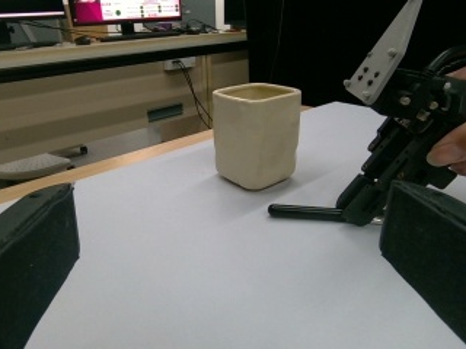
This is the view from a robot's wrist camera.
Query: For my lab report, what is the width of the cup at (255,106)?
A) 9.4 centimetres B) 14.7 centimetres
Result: A
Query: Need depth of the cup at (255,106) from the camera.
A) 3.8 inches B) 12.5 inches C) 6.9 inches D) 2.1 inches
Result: B
